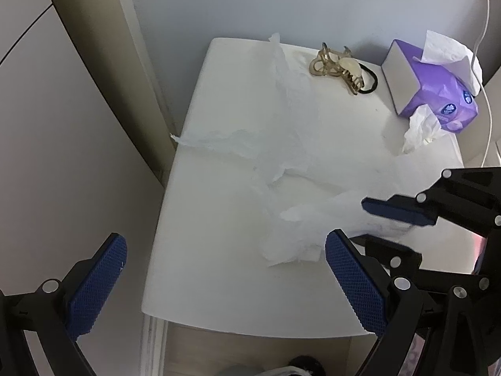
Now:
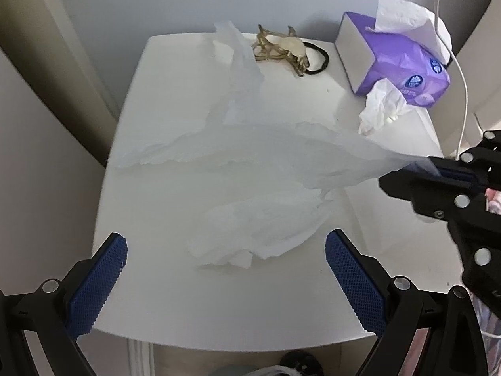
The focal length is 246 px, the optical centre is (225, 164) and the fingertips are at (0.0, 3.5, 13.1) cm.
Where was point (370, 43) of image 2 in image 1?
[416, 72]
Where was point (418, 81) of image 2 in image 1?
[451, 109]
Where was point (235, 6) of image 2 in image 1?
[299, 21]
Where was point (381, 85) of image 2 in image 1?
[422, 110]
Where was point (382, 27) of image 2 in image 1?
[428, 59]
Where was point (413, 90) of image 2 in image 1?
[446, 116]
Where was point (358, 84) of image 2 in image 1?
[402, 107]
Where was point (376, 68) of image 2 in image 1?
[420, 95]
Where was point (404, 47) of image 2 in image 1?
[444, 78]
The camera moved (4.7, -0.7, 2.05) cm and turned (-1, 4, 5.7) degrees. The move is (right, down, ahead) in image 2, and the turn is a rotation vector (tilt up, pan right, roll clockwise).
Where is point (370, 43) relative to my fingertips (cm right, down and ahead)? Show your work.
Match in image 1: (416, 72)
Lens distortion: too large to triangulate
Estimated depth: about 19.9 cm
Right of the camera: about 14.9 cm
Down from the camera: about -12.5 cm
Offset = (right, down, depth) - fingertips = (14.9, -12.5, 19.9) - (0.0, 3.5, 13.1) = (14.9, -16.0, 6.8) cm
Would closing now pinch that exact spot? no
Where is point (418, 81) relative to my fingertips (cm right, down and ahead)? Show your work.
Match in image 1: (451, 109)
Lens distortion: too large to triangulate
Estimated depth: about 20.3 cm
Right of the camera: about 21.9 cm
Down from the camera: about -9.5 cm
Offset = (right, down, depth) - fingertips = (21.9, -9.5, 20.3) - (0.0, 3.5, 13.1) = (21.9, -13.0, 7.2) cm
Would closing now pinch that exact spot? no
